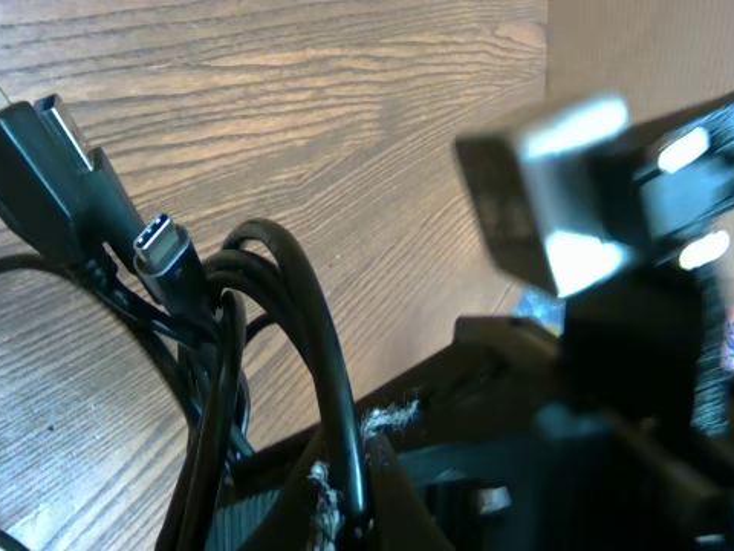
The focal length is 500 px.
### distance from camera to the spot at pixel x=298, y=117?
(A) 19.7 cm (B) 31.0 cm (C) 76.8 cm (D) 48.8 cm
B

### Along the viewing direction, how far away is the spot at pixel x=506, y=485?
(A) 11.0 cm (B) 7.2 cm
A

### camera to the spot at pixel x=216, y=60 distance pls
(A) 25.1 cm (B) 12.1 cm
A

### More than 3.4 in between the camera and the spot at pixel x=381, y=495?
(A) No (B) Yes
A

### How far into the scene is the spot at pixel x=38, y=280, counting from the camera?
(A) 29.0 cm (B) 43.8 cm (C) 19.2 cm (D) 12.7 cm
C

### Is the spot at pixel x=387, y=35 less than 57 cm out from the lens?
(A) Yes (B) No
A

